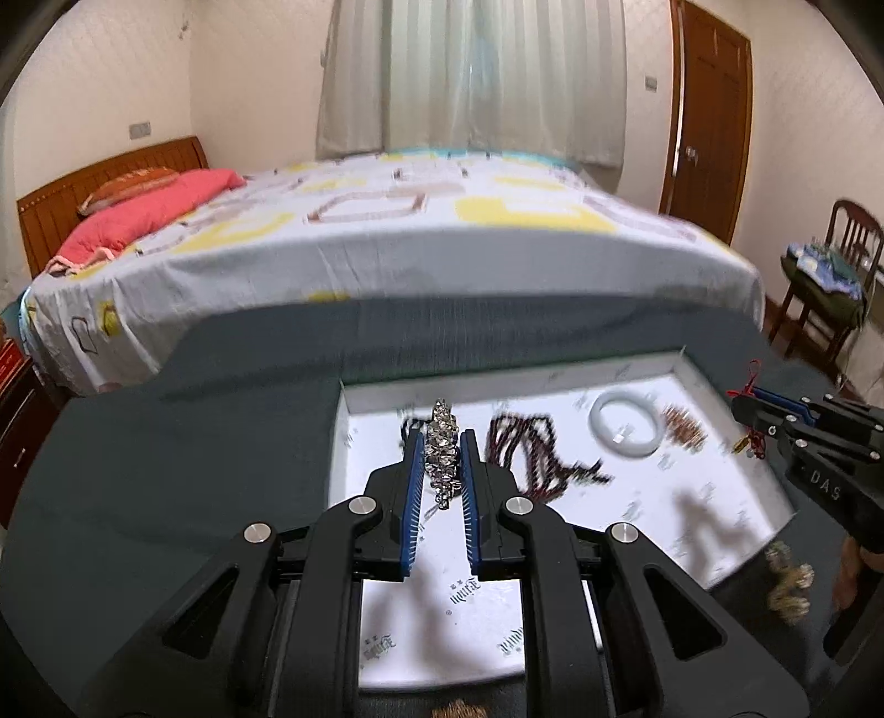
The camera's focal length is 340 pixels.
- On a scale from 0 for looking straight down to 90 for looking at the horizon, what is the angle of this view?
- Approximately 55°
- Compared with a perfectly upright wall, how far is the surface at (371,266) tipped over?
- Approximately 21°
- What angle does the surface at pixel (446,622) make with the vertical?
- Approximately 87°
